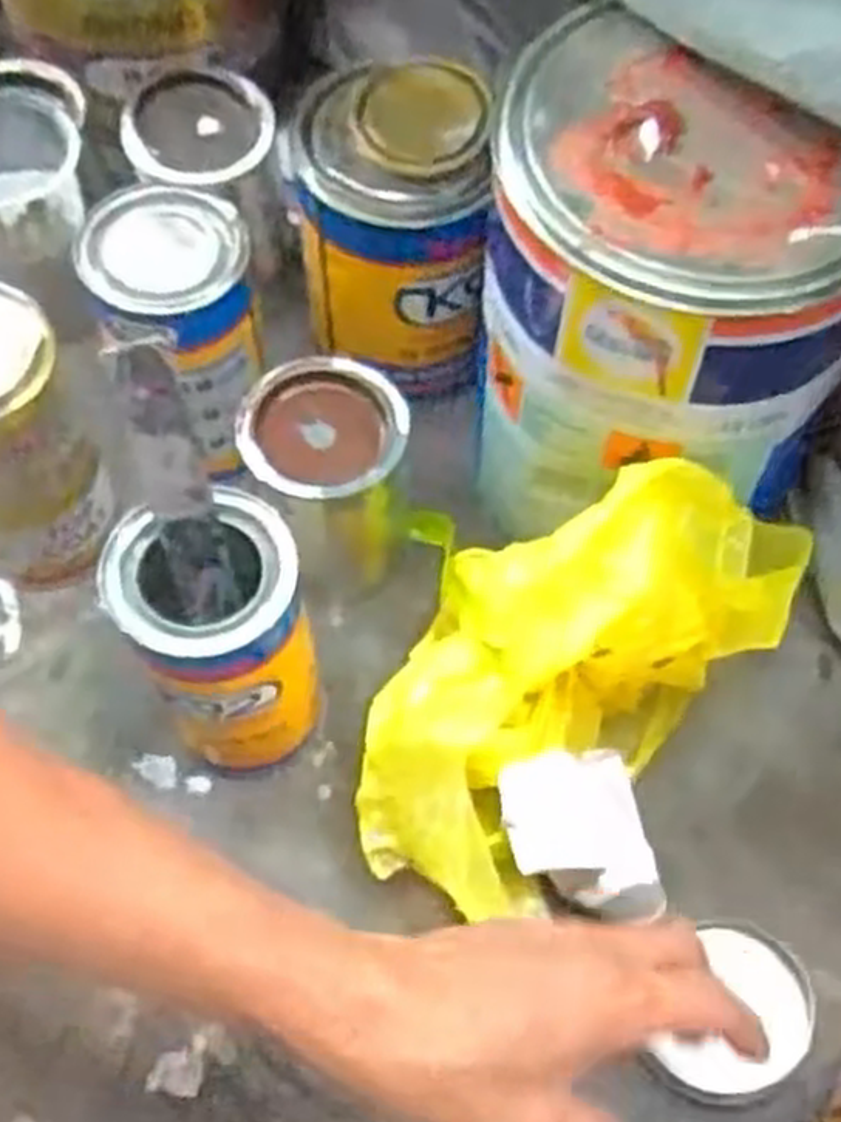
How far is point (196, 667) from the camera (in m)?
0.474
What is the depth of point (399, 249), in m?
0.549
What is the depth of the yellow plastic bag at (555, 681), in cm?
51.1
